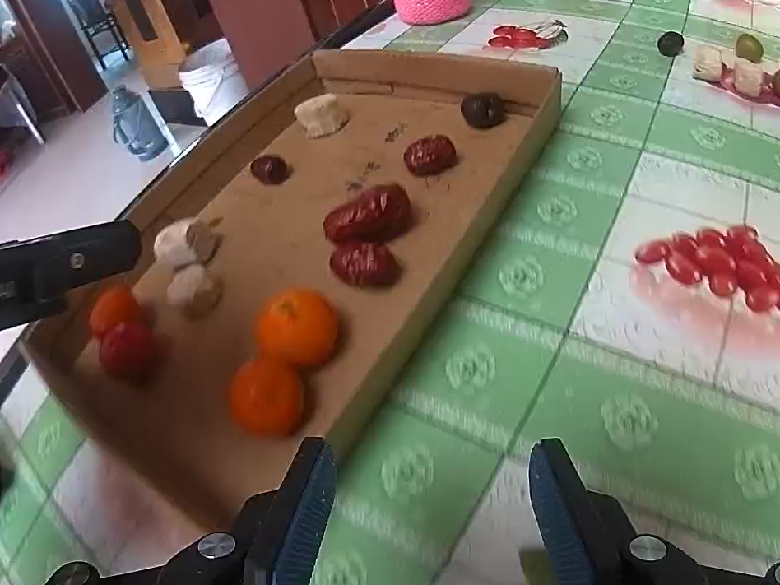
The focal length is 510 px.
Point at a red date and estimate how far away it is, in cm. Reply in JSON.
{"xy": [378, 213], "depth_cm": 23.8}
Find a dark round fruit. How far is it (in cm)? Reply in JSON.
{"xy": [482, 109], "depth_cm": 29.0}
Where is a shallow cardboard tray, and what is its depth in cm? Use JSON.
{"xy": [172, 429], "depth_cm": 21.2}
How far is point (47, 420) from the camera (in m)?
0.23
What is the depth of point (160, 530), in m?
0.18
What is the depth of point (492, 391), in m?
0.20
